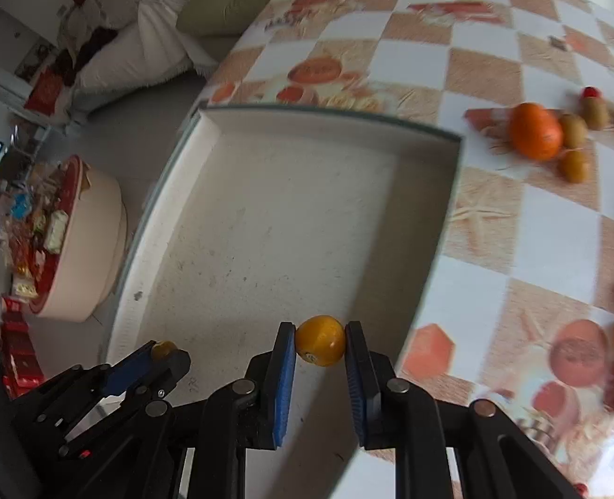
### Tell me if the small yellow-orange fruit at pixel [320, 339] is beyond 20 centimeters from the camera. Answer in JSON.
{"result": false}

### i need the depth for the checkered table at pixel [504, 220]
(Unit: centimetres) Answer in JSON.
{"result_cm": 14.3}

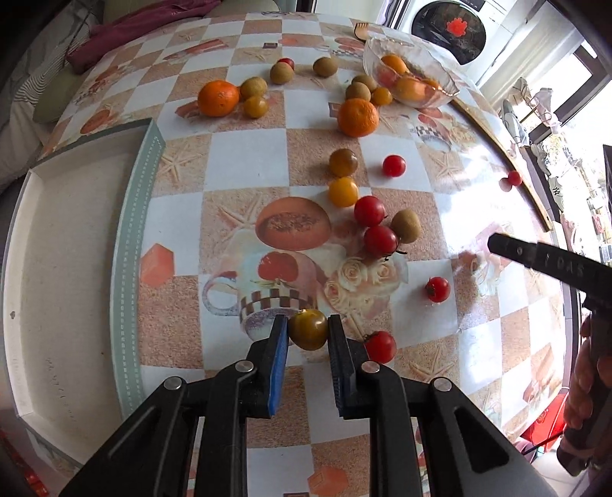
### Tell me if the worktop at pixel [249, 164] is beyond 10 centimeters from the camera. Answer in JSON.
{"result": true}

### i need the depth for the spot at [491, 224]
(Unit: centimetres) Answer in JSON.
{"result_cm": 19.6}

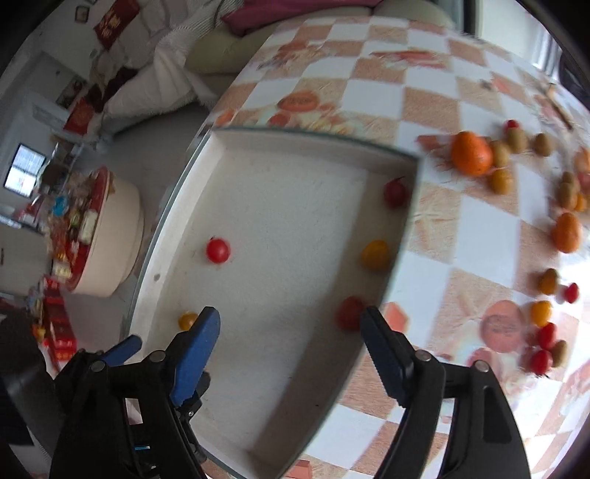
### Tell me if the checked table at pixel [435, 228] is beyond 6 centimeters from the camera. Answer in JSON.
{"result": true}

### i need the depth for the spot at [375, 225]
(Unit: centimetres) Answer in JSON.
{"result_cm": 16.0}

